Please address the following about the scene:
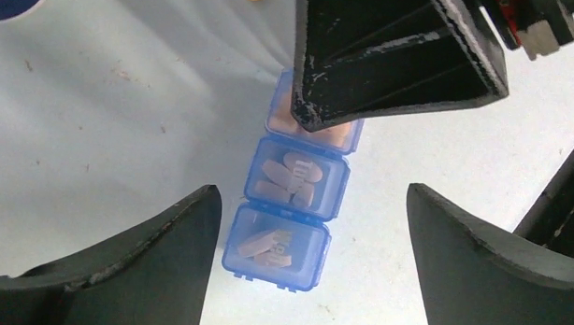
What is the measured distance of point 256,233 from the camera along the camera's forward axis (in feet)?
0.532

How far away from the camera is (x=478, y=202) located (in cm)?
19.3

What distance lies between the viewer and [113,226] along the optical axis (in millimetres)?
179

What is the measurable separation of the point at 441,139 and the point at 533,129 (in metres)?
0.051

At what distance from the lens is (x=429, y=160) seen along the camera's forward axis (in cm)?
19.1

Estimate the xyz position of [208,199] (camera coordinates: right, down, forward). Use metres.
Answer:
(-0.027, 0.012, 0.140)

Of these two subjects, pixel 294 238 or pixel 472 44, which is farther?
pixel 294 238

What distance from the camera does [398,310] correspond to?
0.188 m

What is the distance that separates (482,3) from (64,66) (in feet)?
0.553

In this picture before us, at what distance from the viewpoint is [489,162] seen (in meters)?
0.194

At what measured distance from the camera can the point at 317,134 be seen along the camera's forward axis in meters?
0.167

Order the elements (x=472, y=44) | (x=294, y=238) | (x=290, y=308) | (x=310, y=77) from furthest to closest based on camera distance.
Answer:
(x=290, y=308) → (x=294, y=238) → (x=310, y=77) → (x=472, y=44)

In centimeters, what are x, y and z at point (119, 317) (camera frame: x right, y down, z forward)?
(-3.2, 3.0, 8.1)

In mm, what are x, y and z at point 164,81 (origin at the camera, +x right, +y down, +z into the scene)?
(-55, -36, 183)

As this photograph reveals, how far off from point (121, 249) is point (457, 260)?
0.256 feet

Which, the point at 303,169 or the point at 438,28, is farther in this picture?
the point at 303,169

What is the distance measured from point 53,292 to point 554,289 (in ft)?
0.240

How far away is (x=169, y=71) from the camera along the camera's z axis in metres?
0.183

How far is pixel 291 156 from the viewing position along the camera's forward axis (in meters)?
0.166

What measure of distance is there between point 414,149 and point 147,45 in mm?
133

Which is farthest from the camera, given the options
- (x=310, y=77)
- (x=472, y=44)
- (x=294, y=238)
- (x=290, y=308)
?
(x=290, y=308)

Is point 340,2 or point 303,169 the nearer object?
point 340,2

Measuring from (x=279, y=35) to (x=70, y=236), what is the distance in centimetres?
12.7
